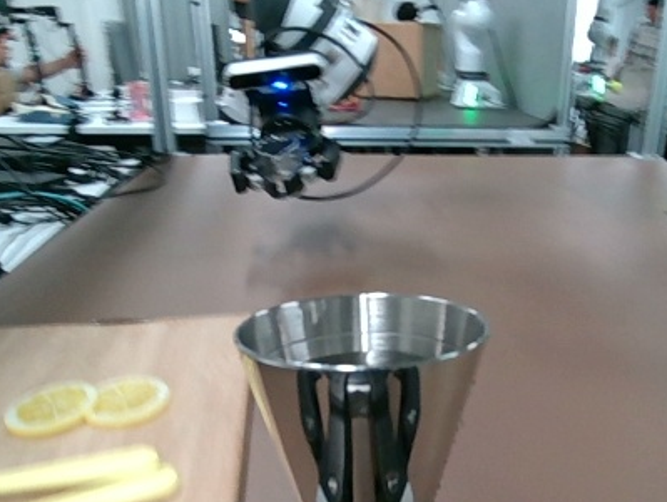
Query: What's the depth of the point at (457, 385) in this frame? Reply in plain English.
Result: The point at (457, 385) lies at roughly 4.2 in from the camera.
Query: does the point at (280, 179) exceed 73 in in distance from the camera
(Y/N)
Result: N
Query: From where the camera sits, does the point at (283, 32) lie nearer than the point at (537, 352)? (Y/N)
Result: N
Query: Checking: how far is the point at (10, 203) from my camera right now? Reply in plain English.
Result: From the viewpoint of this photo, the point at (10, 203) is 42.2 in away.
